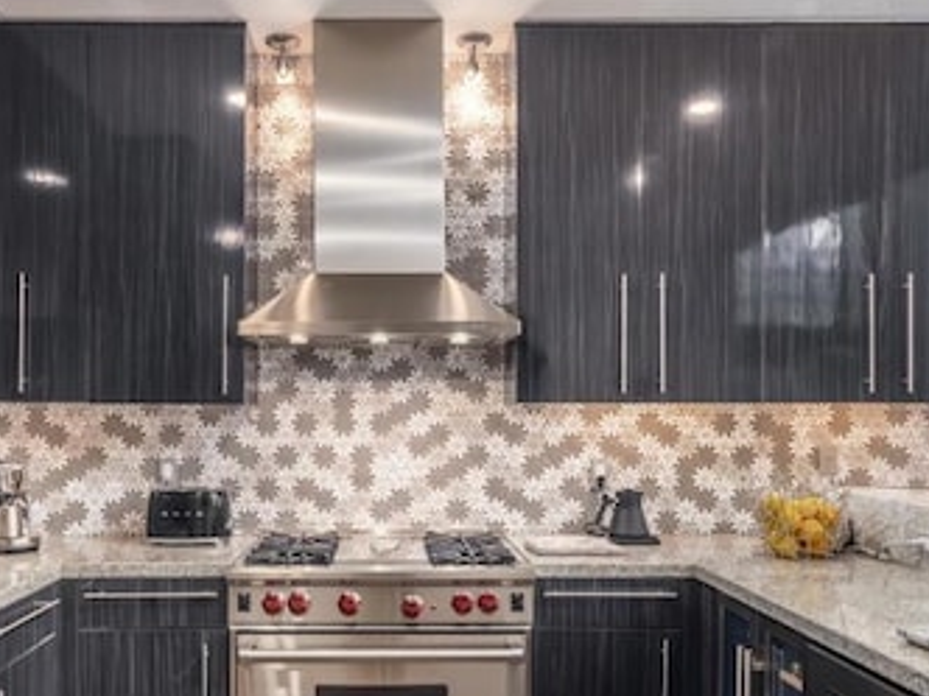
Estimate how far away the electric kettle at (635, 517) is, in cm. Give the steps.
Opposite edges: (633, 488), (633, 545)
Actual span: about 19.3 cm
Apparent span = 545 - 488 = 57 px
Focal length: about 1080 px
Depth = focal length * actual span / apparent span = 1080 * 19.3 / 57 = 365.7 cm
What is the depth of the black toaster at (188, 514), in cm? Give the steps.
Opposite edges: (145, 514), (231, 514)
Actual span: about 29.1 cm
Apparent span = 231 - 145 = 86 px
Depth = focal length * actual span / apparent span = 1080 * 29.1 / 86 = 365.4 cm
